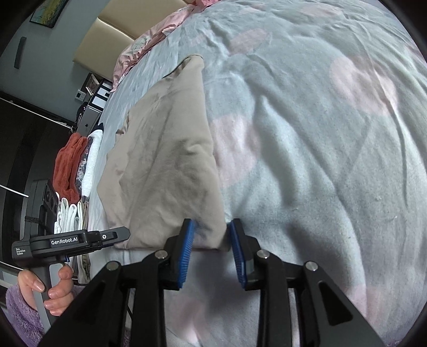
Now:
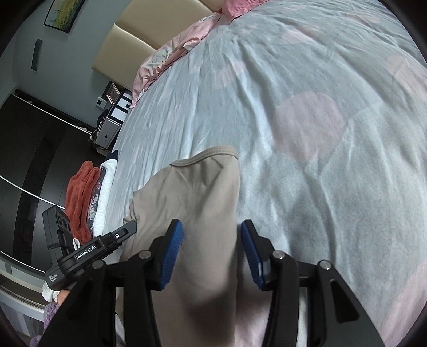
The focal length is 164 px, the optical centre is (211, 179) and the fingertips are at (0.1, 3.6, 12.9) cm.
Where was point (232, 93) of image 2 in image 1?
[203, 44]
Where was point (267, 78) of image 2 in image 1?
[226, 32]
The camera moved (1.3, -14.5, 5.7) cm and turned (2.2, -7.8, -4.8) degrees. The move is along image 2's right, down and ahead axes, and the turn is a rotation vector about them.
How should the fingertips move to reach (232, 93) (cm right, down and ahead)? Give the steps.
Same point in image 1: (203, 44)
Lens distortion: too large to triangulate
Depth ~ 20.2 cm
Right of the camera ~ 2.9 cm
Down from the camera ~ -11.9 cm
From the fingertips = (right, down, depth) - fingertips = (2.9, -11.9, 20.2) - (0.1, 3.6, 12.9) = (2.8, -15.5, 7.3) cm
Would closing now pinch that exact spot? no
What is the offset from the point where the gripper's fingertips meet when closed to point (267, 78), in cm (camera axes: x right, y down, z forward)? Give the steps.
Same point in image 1: (226, 32)
Lens distortion: too large to triangulate
Depth ~ 16.4 cm
Right of the camera ~ 6.8 cm
Down from the camera ~ -12.4 cm
From the fingertips = (right, down, depth) - fingertips = (6.8, -12.4, 16.4) - (0.1, 3.6, 12.9) = (6.7, -16.0, 3.5) cm
Would closing now pinch that exact spot? no
